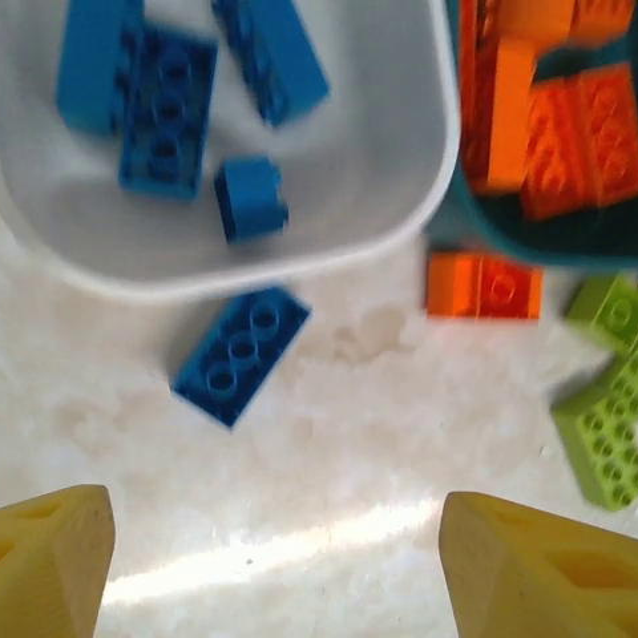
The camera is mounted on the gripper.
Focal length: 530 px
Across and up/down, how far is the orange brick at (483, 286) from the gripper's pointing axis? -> To line the gripper up with the orange brick at (483, 286) in its own frame, it should move 4.0 inches right and 1.0 inches down.
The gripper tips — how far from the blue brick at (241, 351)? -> Measured at the fingertips, my distance to the blue brick at (241, 351) is 5.4 inches.
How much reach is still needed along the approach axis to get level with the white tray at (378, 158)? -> In the pointing direction, the distance still to close between the jaws and the white tray is 6.8 inches.
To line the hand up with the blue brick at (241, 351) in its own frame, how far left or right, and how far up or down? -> To line the gripper up with the blue brick at (241, 351) in its own frame, it should move 0.6 inches left and 1.6 inches down.
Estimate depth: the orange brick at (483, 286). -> As far as I can tell, the orange brick at (483, 286) is 10.1 inches from the camera.
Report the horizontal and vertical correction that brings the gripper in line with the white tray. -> The lateral and vertical move bringing the gripper in line with the white tray is 1.7 inches right and 1.4 inches up.
